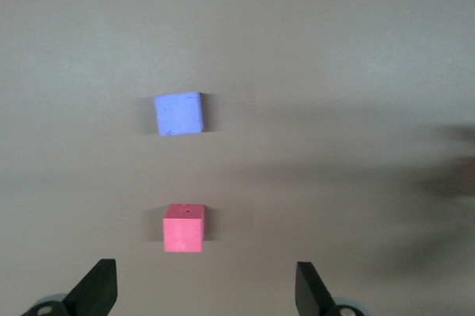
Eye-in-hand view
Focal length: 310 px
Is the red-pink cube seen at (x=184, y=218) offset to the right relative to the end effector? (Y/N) N
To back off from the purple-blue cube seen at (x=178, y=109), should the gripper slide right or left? Right
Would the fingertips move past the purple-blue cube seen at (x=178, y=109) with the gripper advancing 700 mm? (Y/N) Y
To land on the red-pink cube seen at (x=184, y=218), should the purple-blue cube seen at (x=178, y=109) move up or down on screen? Down
